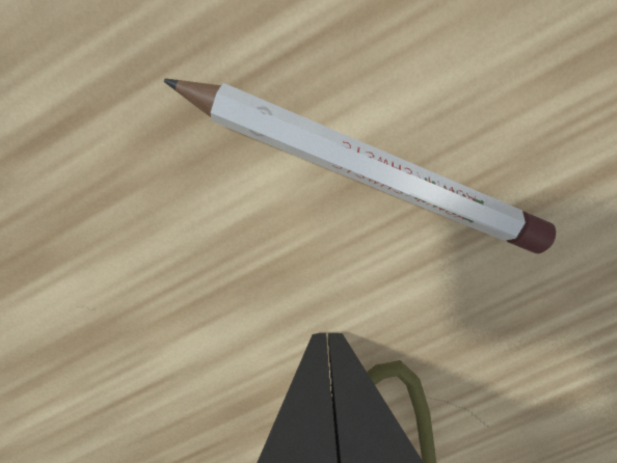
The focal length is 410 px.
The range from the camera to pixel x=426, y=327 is 113 millimetres.
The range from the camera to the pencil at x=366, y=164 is 89 millimetres.
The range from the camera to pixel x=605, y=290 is 110 millimetres.
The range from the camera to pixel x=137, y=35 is 88 millimetres.
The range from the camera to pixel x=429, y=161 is 97 millimetres.
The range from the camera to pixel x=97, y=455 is 126 millimetres.
